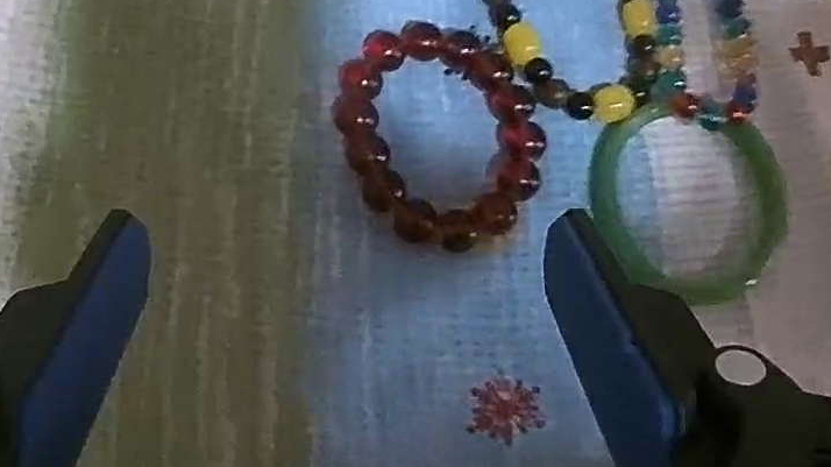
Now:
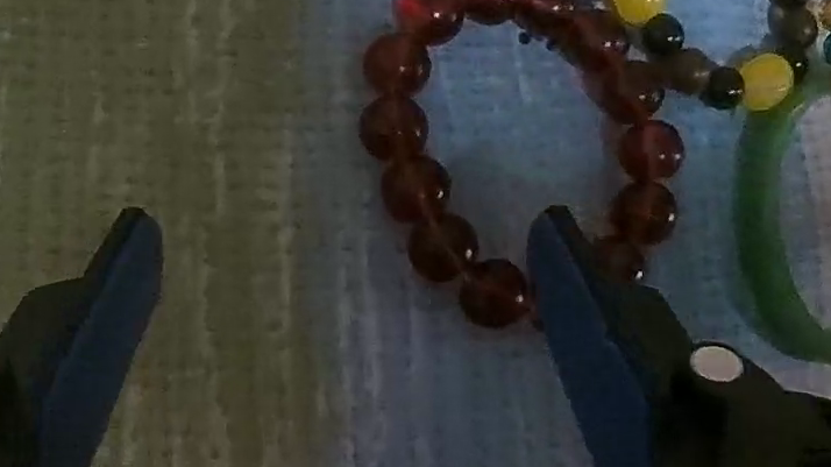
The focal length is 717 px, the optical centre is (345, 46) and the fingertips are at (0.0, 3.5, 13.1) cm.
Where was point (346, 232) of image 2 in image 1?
[324, 181]
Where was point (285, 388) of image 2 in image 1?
[278, 271]
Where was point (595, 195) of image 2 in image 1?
[490, 168]
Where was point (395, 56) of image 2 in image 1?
[359, 76]
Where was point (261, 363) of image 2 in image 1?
[264, 256]
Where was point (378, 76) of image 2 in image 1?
[349, 87]
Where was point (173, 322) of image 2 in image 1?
[210, 226]
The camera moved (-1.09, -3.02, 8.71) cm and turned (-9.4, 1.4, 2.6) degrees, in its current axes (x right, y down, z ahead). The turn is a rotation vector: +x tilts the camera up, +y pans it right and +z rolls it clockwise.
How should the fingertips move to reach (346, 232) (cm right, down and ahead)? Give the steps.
Same point in image 1: (324, 181)
Lens distortion: small
Without the rotation = (324, 181) rotated by (9.4, -1.4, -2.6) degrees = (310, 63)
Disparity in y = 63 - 232 = -169 px
Pixels from centre = 63 - 46 = 17 px
Depth = (focal length · move down - pixels from centre · move ahead) / disparity = (717 · (-3.02) - 17 · 8.71) / (-169) = (-2165.34 - 148.07) / (-169) = -2313.41 / (-169) = 13.7 cm
Right of the camera = (x - centre x) · depth / focal length = (346 - 345) · 13.7 / 717 = 0.0 cm
Down from the camera = (y - centre y) · depth / focal length = (232 - 46) · 13.7 / 717 = 3.6 cm
Offset = (right, down, depth) - fingertips = (0.0, 3.6, 13.7) - (0.0, 3.5, 13.1) = (0.0, 0.1, 0.6) cm
Is that point where the fingertips would close? maybe
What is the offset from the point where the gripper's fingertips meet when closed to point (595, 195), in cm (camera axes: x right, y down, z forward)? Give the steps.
Same point in image 1: (490, 168)
Lens distortion: large, but it mostly cancels out here
Without the rotation = (490, 168) rotated by (9.4, -1.4, -2.6) degrees = (473, 43)
Disparity in y = 43 - 195 = -152 px
Pixels from centre = 43 - 46 = -3 px
Depth = (focal length · move down - pixels from centre · move ahead) / disparity = (717 · (-3.02) - (-3) · 8.71) / (-152) = (-2165.34 - (-26.13)) / (-152) = -2139.21 / (-152) = 14.1 cm
Right of the camera ≈ 5.2 cm
Down from the camera ≈ 3.1 cm
Offset = (right, down, depth) - fingertips = (5.2, 3.1, 14.1) - (0.0, 3.5, 13.1) = (5.2, -0.4, 1.0) cm
Is that point where the fingertips would close? no
